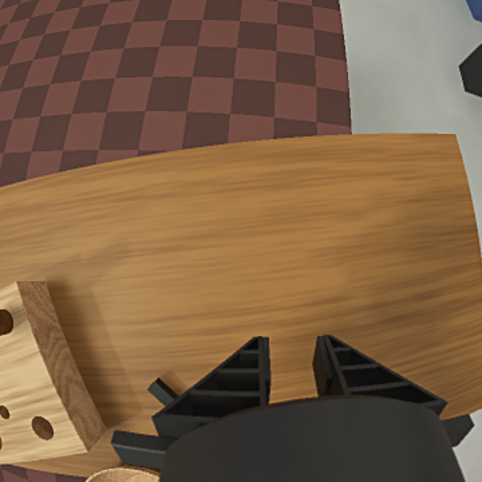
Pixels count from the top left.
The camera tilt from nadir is 6°.
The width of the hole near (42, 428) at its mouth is 0.7 inches.
